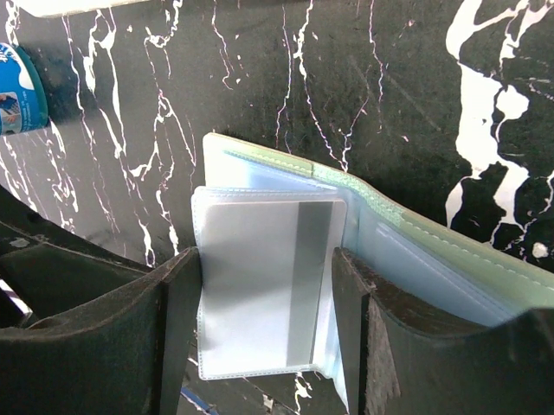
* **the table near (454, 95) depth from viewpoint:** 4.2 inches
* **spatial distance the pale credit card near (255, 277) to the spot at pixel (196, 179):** 3.0 inches
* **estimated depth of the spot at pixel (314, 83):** 5.3 inches
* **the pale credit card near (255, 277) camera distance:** 5.7 inches
